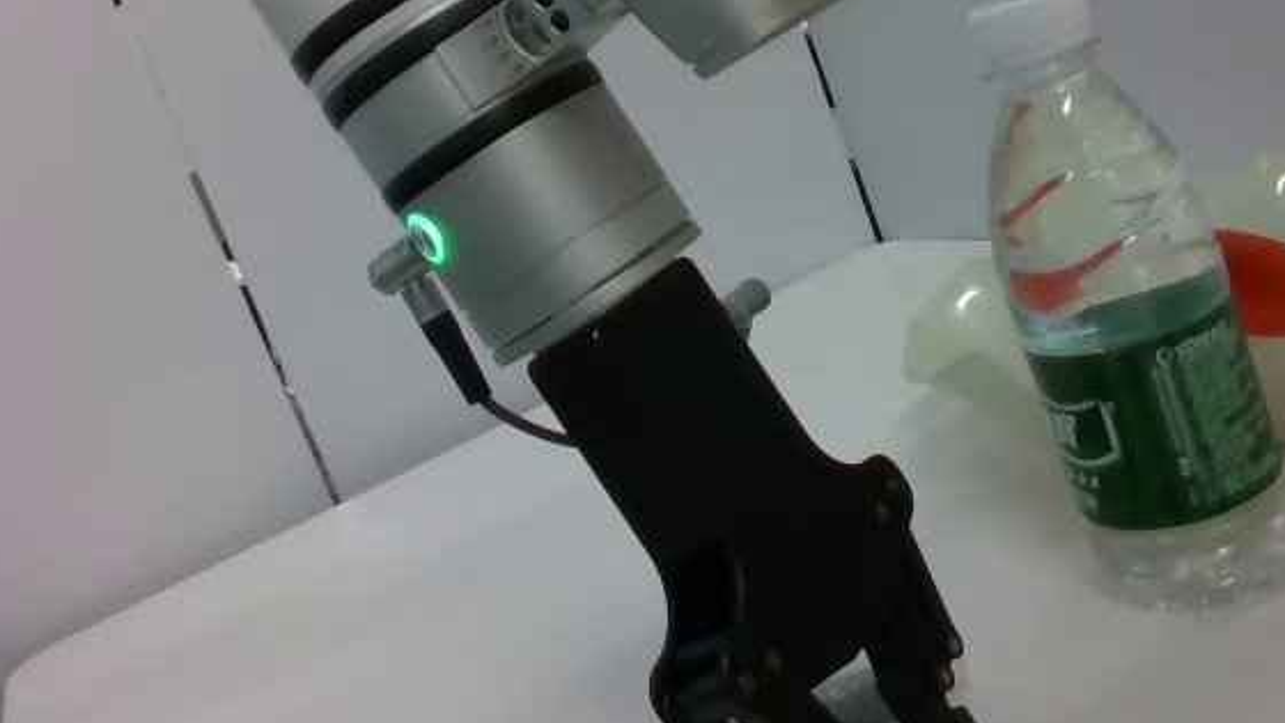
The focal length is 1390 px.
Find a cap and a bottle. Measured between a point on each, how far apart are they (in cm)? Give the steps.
Cap: pixel (1040, 24), depth ≈ 36.7 cm
Bottle: pixel (1111, 265), depth ≈ 37.0 cm
Offset in the image plane ≈ 6.7 cm
Depth offset = 37.0 - 36.7 = 0.3 cm
Total distance = √(offset in the image plane² + depth offset²) = √(6.7² + 0.3²) = 6.7 cm
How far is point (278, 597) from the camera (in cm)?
69.2
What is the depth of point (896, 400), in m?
0.647
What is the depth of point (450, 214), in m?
0.306
